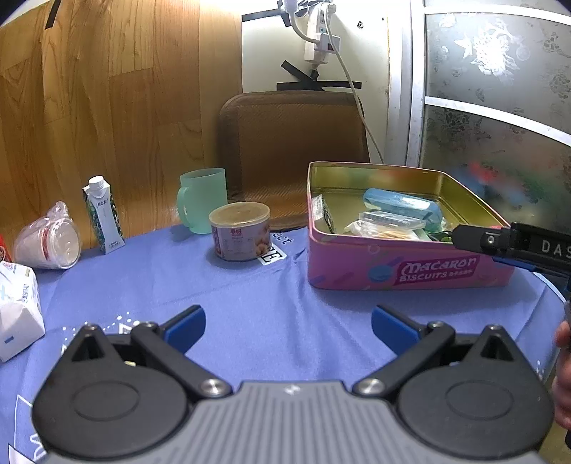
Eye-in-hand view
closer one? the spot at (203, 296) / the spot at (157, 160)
spot at (203, 296)

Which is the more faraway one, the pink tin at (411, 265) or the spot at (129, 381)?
pink tin at (411, 265)

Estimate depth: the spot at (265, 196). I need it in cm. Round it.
54

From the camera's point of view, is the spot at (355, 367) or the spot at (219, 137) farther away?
spot at (219, 137)

